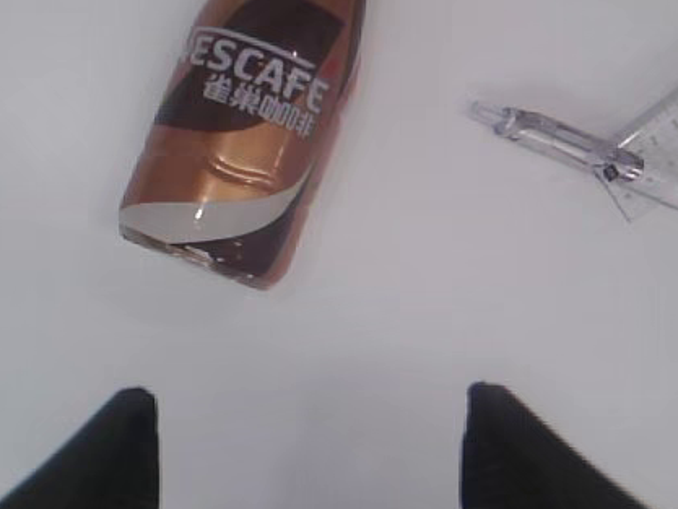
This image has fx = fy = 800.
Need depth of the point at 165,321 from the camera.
Approximately 289 millimeters
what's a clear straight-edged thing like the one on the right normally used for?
a clear ruler or set square like that is normally used for measuring and drawing straight lines.
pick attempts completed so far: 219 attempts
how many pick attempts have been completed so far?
219 attempts have been completed so far.
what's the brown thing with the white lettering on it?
it's a bottle of nescafe coffee.
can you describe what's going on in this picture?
a brown drink bottle is lying on a white surface near the top left, and some clear and silvery items, including what looks like a drafting tool, are at the right edge. two dark gripper fingers poke in from the bottom. the rest of the surface is empty.
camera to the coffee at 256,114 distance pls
Approximately 234 millimeters
